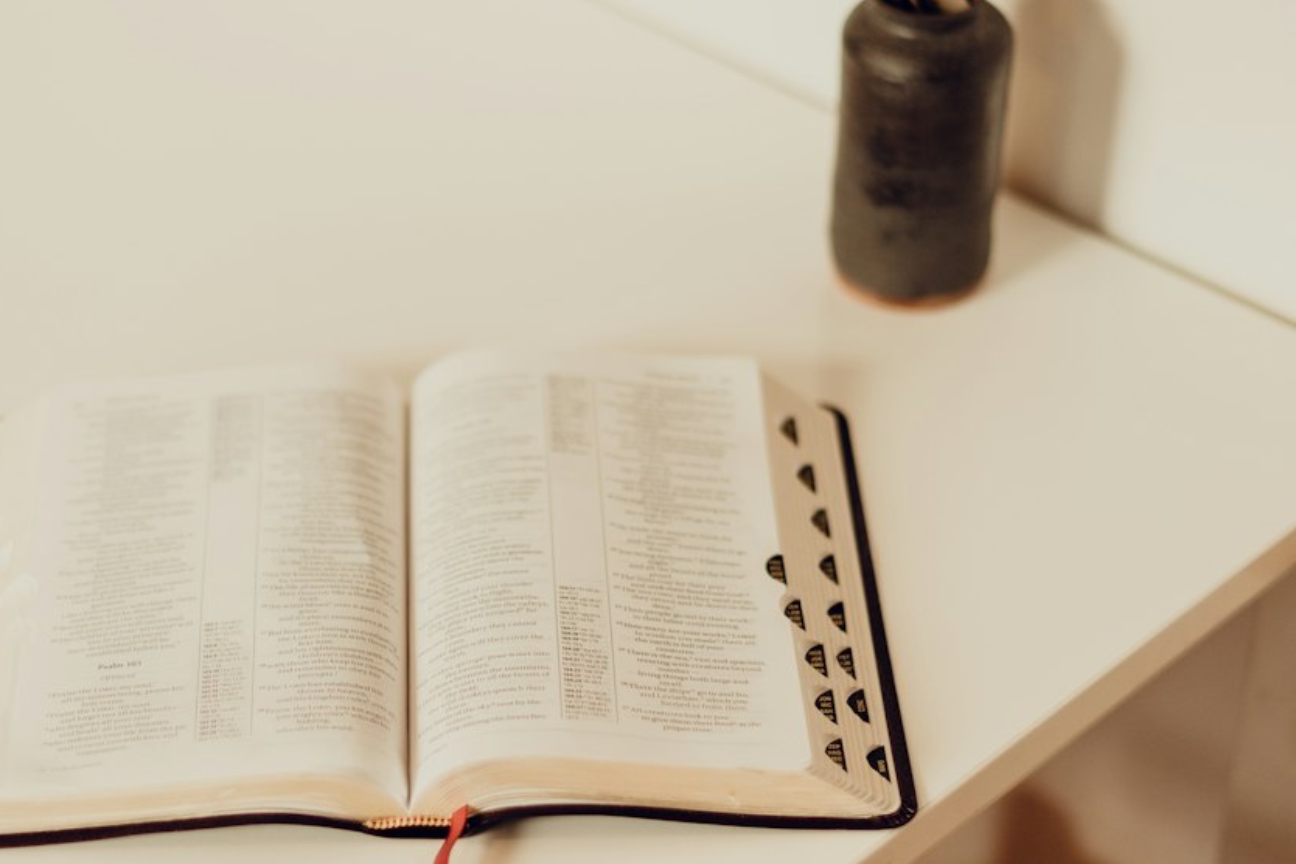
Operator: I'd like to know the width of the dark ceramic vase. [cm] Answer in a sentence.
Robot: From the image, the width of the dark ceramic vase is estimated at 6.1 cm.
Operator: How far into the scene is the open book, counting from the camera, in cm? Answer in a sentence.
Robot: The z-distance from the camera to the open book is 114.0 cm.
